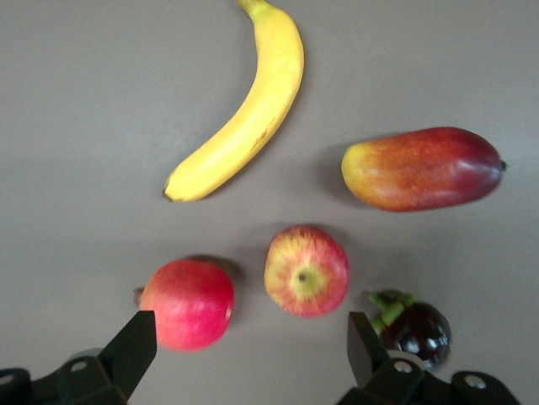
Q1. Drawing a vertical line through the elongated red-yellow fruit at column 444, row 166, how many of the apple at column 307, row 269 and the elongated red-yellow fruit at column 444, row 166 lie strictly to its right in the picture: none or one?
A1. None.

Q2. If this photo were rotated 90 degrees clockwise, would the elongated red-yellow fruit at column 444, row 166 end up above or below the yellow banana?
A2. Below.

